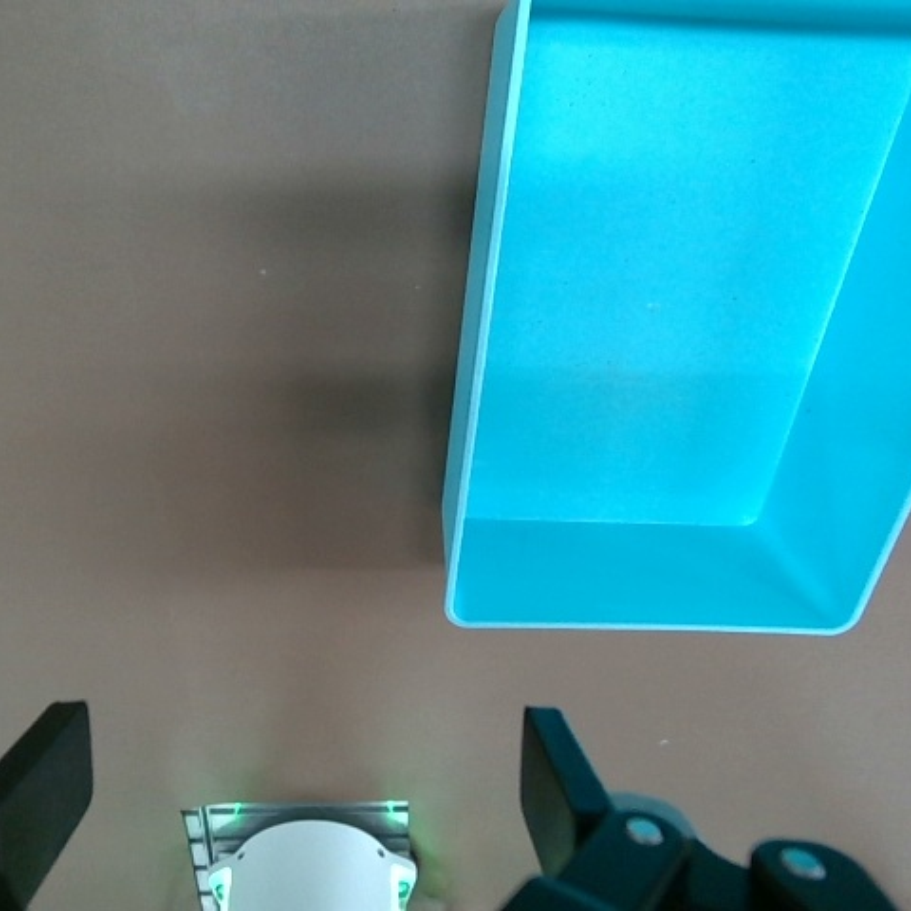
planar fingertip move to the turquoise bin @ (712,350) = 22.7 centimeters to the right, 9.2 centimeters up.
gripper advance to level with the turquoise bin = 29.1 centimeters.
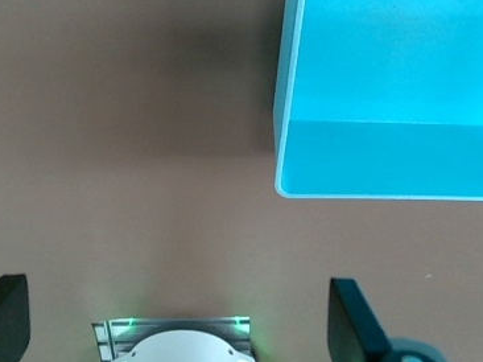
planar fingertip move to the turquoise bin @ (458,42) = 22.5 centimeters to the right, 8.1 centimeters up.
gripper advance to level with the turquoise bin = 29.0 centimeters.
